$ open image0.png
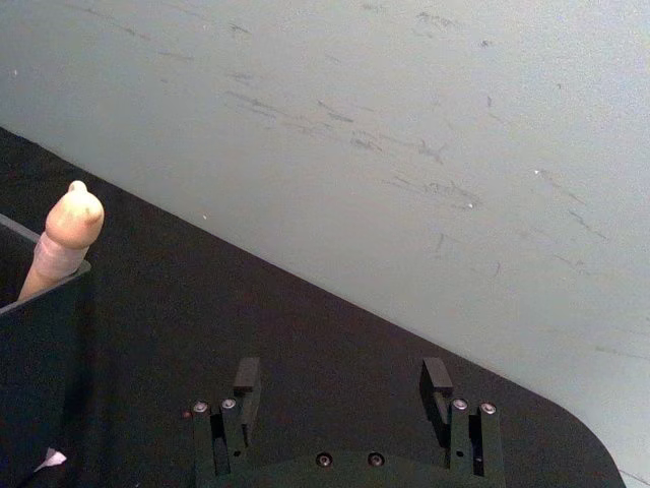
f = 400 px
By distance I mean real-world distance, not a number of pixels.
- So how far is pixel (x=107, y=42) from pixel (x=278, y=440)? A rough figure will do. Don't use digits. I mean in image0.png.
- Forty-four centimetres
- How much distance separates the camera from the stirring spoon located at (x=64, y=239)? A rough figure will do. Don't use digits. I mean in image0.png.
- Fourteen centimetres
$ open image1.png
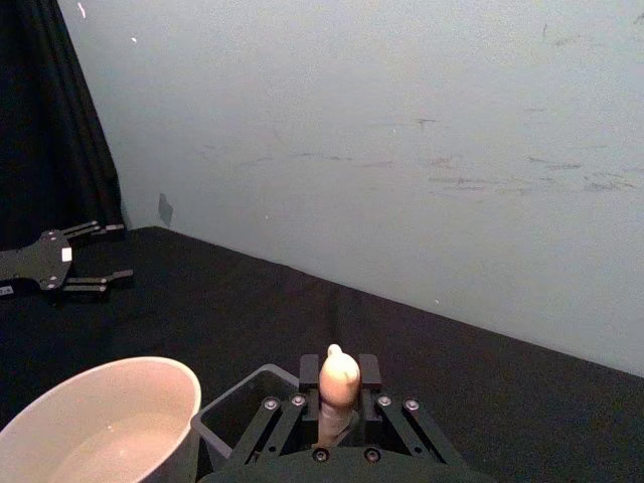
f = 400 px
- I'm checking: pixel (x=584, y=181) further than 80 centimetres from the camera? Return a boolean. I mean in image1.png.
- False
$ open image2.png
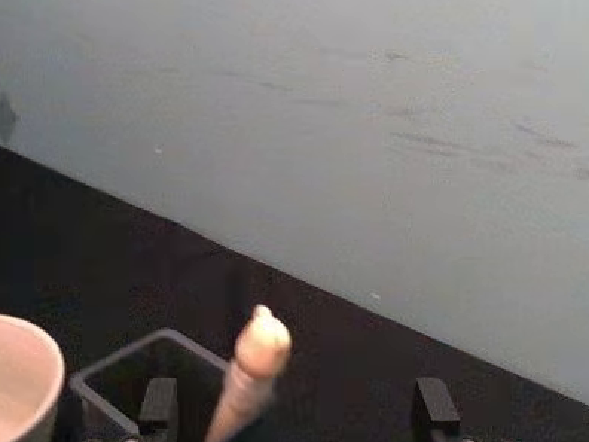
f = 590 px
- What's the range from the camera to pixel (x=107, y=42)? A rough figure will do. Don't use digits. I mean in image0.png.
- Forty-three centimetres
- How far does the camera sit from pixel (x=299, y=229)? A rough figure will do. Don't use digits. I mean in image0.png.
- Forty-five centimetres
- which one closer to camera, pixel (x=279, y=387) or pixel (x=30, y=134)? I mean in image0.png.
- Pixel (x=279, y=387)
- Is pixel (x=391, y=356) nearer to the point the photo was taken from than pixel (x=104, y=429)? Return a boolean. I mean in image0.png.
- False
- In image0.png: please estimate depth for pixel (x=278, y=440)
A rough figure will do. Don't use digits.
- Twenty-seven centimetres
